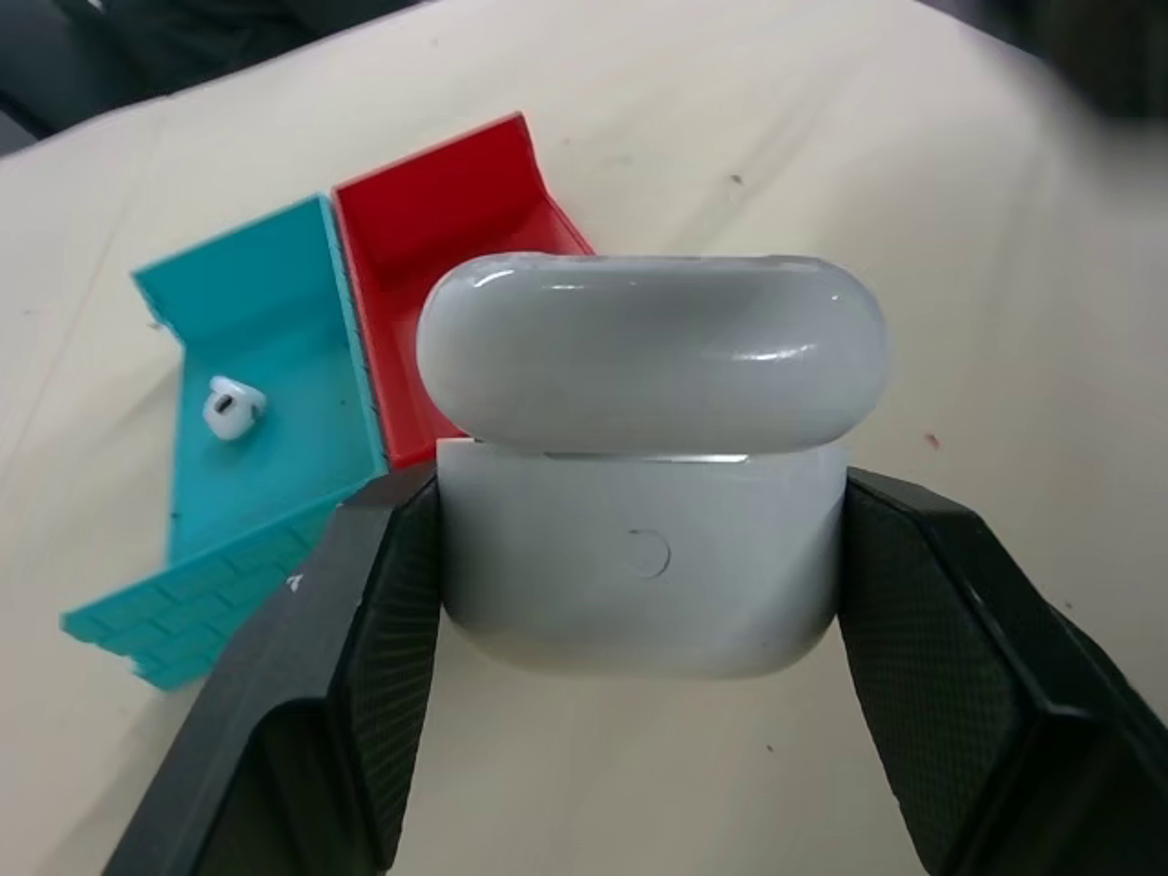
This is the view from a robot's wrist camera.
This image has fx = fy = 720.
Operator: The white case: how wide?
(a) 25 mm
(b) 50 mm
Robot: (a)
Operator: Tell me the distance from the viewpoint to the white case.
(a) 122 mm
(b) 58 mm
(c) 177 mm
(d) 84 mm
Robot: (d)
Operator: Determine the length of the white case.
(a) 24 mm
(b) 48 mm
Robot: (b)
